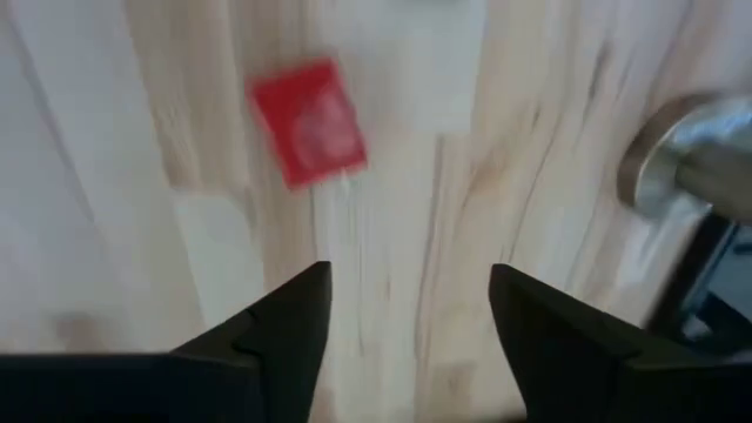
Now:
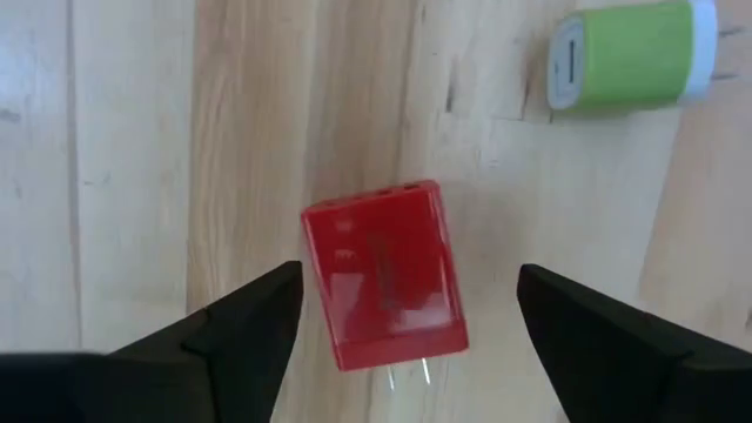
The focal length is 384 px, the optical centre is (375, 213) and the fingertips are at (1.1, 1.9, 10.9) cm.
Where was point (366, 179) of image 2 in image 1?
[280, 45]
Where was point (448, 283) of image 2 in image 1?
[353, 131]
